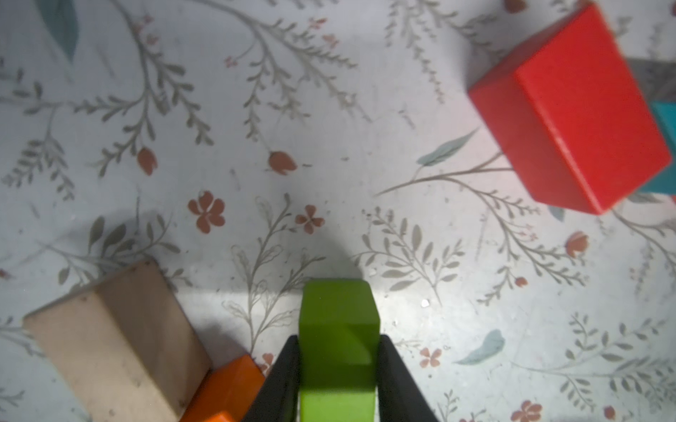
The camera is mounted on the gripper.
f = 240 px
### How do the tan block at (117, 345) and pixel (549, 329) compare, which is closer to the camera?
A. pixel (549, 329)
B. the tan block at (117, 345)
B

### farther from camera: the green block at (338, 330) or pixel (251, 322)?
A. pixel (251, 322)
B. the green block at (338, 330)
A

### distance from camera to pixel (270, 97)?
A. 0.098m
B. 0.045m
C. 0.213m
A

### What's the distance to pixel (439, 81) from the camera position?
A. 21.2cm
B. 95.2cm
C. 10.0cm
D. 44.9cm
C

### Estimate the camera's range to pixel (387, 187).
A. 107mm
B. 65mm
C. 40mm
A

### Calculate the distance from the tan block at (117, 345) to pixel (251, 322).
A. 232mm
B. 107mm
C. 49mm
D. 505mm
C

